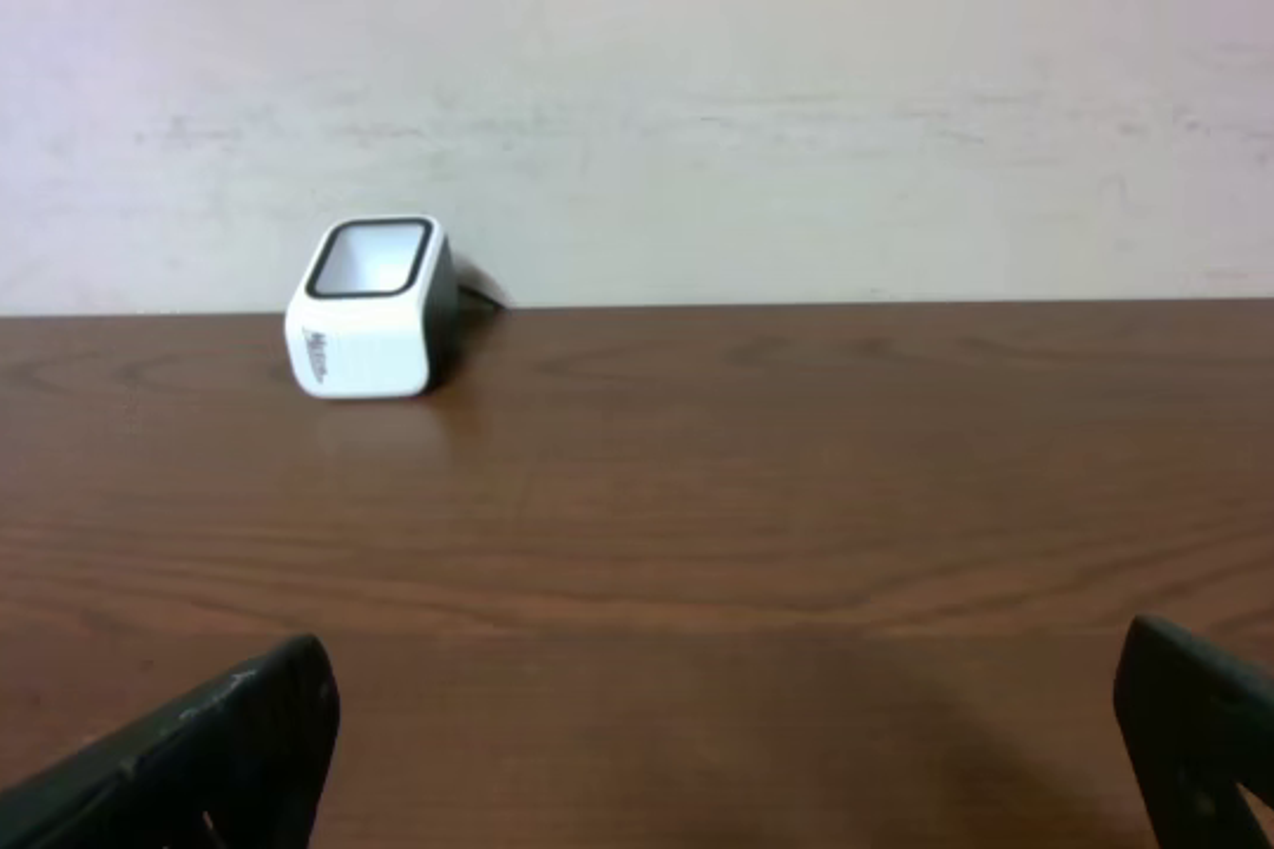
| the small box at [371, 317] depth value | 45.6 centimeters |
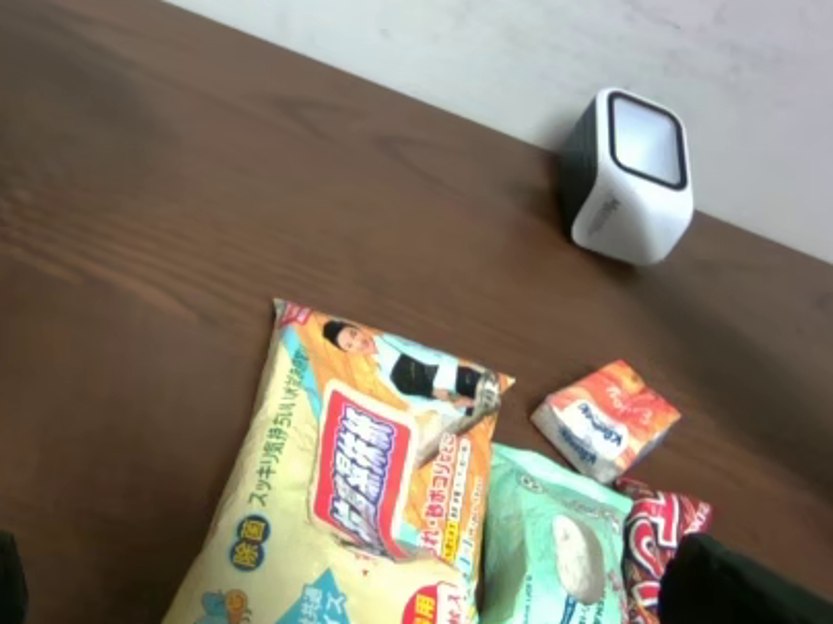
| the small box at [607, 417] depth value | 35.8 centimeters |
